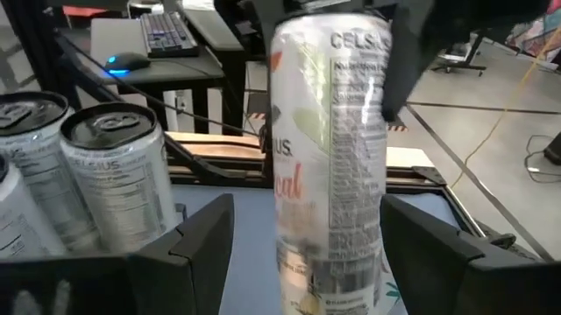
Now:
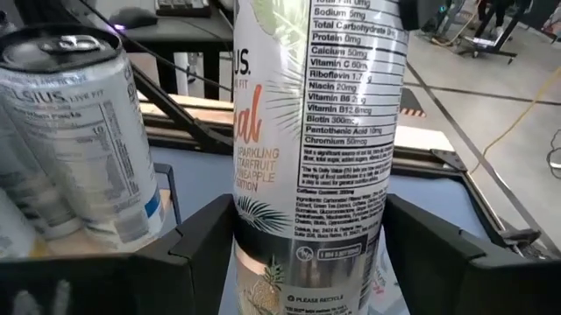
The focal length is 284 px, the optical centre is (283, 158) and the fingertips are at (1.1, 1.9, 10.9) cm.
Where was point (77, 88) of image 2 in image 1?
[128, 157]
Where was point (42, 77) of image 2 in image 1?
[105, 152]
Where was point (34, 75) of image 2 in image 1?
[100, 151]
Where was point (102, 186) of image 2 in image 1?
[138, 229]
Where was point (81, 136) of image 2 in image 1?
[128, 192]
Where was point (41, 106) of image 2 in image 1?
[101, 172]
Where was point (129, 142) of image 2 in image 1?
[160, 192]
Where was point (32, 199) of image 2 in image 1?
[76, 244]
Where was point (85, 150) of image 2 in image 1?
[129, 202]
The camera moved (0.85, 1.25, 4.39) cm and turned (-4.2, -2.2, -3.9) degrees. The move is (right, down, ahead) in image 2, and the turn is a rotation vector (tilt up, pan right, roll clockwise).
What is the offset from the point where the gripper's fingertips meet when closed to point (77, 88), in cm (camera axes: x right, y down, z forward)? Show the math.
Match in image 1: (128, 157)
Lens distortion: small
Corrected for the turn = (128, 157) rotated by (4.2, 2.2, 3.9) degrees = (142, 126)
Shift in x = 142 − 77 = 65 px
Pixels from centre = 142 − 283 = -141 px
Depth = (focal length × move right − pixels from centre × move ahead) ÷ shift = (284 × 0.85 − (-141) × 4.39) ÷ 65 = (241.4 − (-618.99)) ÷ 65 = 860.39 ÷ 65 = 13.2 cm
Right of the camera = (x − centre x) × depth ÷ focal length = (77 − 283) × 13.2 ÷ 284 = -9.6 cm
Down from the camera = (y − centre y) × depth ÷ focal length = (88 − 158) × 13.2 ÷ 284 = -3.3 cm
From the fingertips = (right, down, depth) − fingertips = (-9.6, -3.3, 13.2) − (1.1, 1.9, 10.9) = (-10.7, -5.2, 2.3) cm
Between the fingers? no
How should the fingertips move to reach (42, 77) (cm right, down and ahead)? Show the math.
Match in image 1: (105, 152)
Lens distortion: small
Corrected for the turn = (105, 152) rotated by (4.2, 2.2, 3.9) degrees = (120, 120)
Shift in x = 120 − 42 = 78 px
Pixels from centre = 120 − 283 = -163 px
Depth = (focal length × move right − pixels from centre × move ahead) ÷ shift = (284 × 0.85 − (-163) × 4.39) ÷ 78 = (241.4 − (-715.57)) ÷ 78 = 956.97 ÷ 78 = 12.3 cm
Right of the camera ≈ -10.6 cm
Down from the camera ≈ -3.6 cm
From the fingertips = (right, down, depth) − fingertips = (-10.6, -3.6, 12.3) − (1.1, 1.9, 10.9) = (-11.7, -5.5, 1.4) cm
Between the fingers? no
